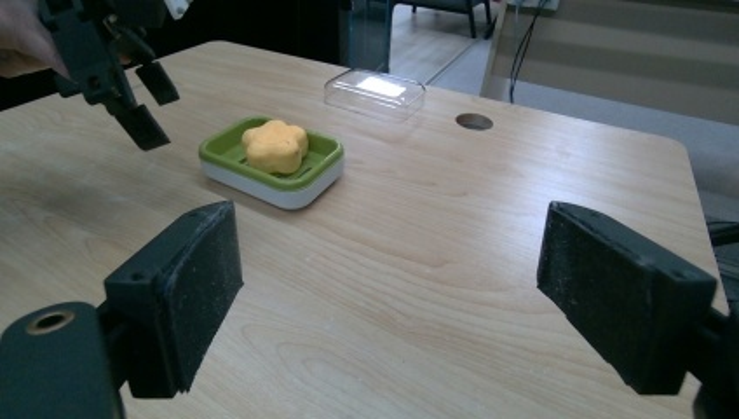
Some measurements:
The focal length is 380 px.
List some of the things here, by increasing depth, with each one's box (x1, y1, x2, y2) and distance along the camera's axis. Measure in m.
- green and white soap dish: [199, 117, 343, 210], 0.360 m
- yellow flower-shaped soap: [242, 120, 308, 175], 0.366 m
- clear plastic container: [324, 70, 425, 120], 0.511 m

